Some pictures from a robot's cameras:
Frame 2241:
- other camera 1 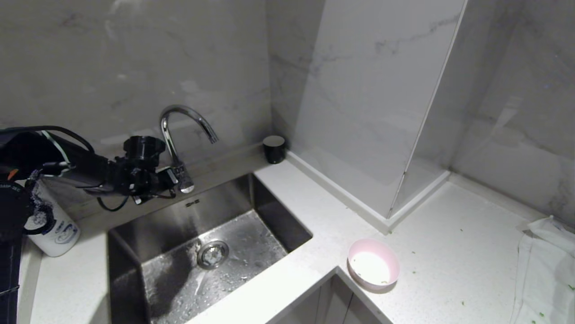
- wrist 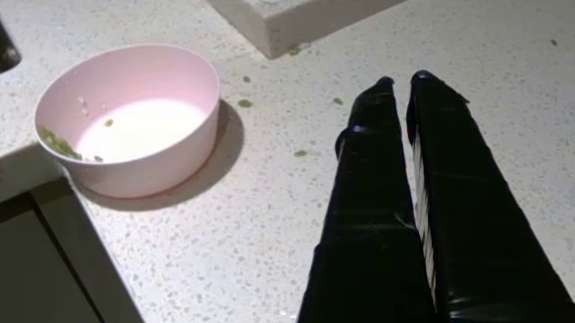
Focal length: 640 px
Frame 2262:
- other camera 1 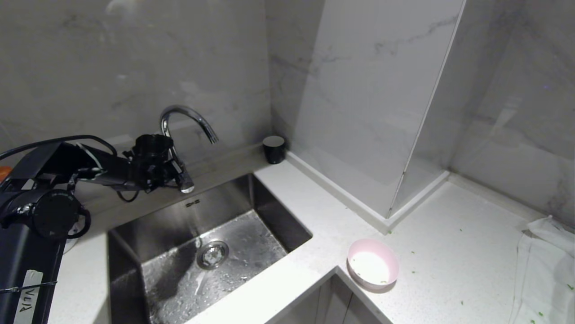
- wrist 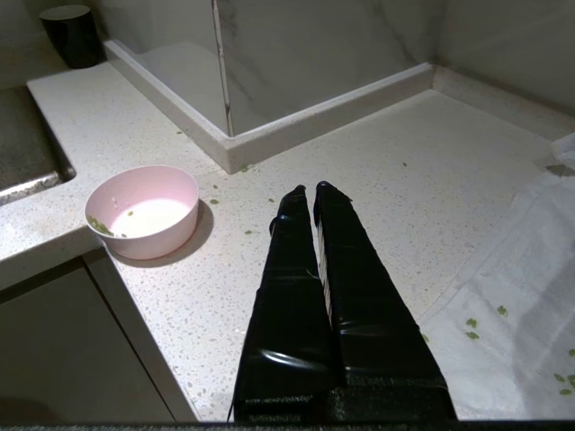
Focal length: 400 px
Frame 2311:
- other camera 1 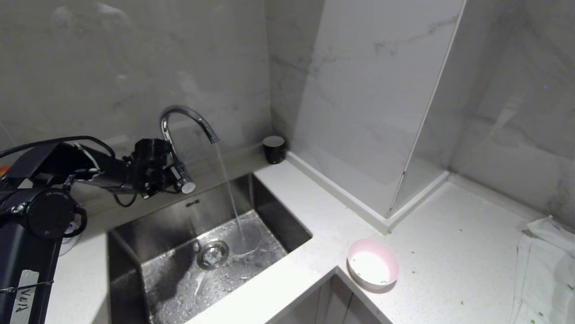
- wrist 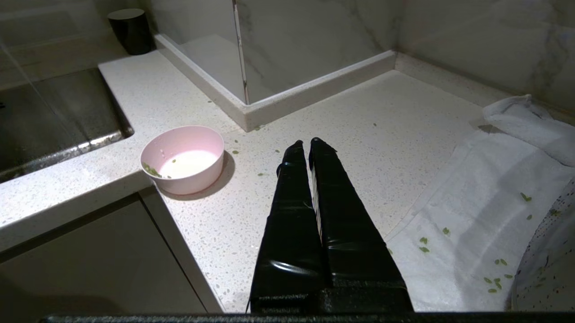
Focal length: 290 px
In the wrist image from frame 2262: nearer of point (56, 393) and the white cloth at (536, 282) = the white cloth at (536, 282)
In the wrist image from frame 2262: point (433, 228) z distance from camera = 44.4 centimetres
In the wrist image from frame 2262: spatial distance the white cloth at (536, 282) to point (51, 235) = 51.8 centimetres
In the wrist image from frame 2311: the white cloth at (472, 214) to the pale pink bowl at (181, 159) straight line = 43.5 centimetres
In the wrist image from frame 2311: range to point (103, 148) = 49.9 centimetres
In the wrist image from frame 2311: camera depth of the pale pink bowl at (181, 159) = 47.6 centimetres
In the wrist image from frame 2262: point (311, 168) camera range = 53.3 centimetres
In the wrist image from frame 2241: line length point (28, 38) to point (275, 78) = 22.8 centimetres
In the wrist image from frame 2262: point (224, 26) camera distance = 42.8 centimetres
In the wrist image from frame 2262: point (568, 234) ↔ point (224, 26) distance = 43.4 centimetres
